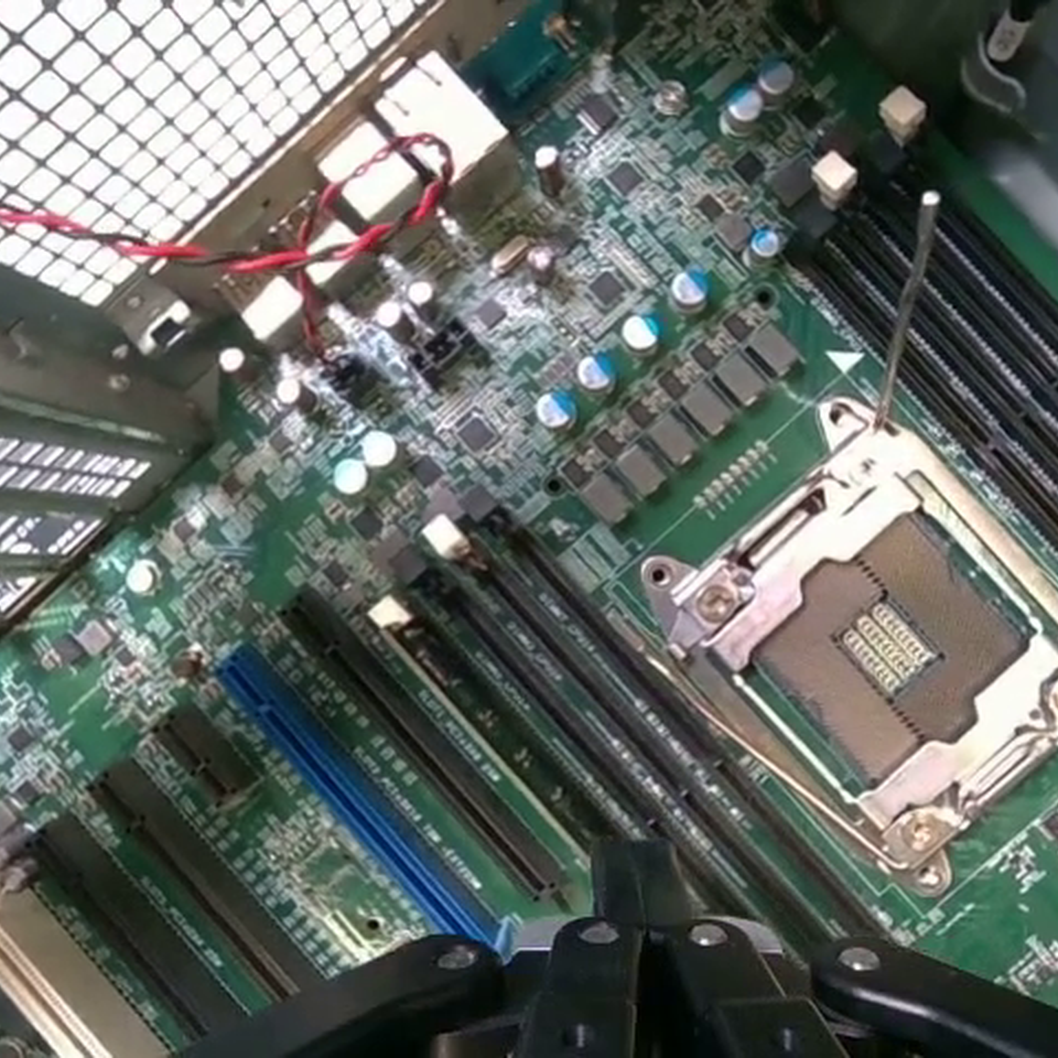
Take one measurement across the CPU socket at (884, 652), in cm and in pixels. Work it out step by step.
Real size ≈ 8.3 cm
Opposite edges: (763, 517), (1008, 789)
Size in the image = √((1008 − 763)² + (789 − 517)²) = 366 px
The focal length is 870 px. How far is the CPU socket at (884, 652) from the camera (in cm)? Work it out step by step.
Distance from the camera = focal length × real size / size in the image = 870 × 8.3 / 366 = 19.7 cm
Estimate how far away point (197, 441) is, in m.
0.21
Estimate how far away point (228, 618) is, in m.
0.21
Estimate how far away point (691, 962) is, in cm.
9.4
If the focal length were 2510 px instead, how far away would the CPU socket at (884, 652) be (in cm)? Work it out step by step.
Distance from the camera = focal length × real size / size in the image = 2510 × 8.3 / 366 = 56.9 cm
